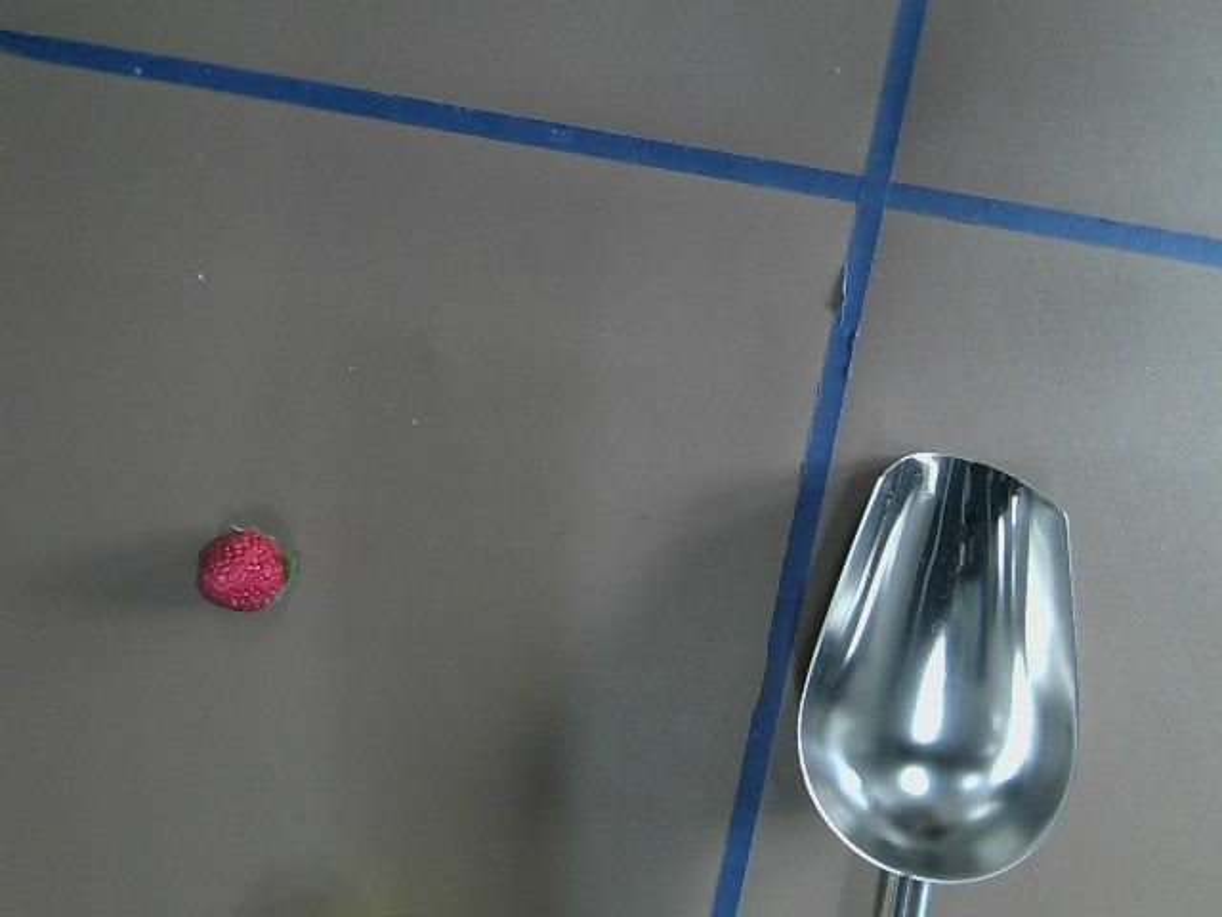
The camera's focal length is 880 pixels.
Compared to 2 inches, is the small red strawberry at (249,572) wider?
No
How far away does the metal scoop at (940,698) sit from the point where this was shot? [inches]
12.7 inches
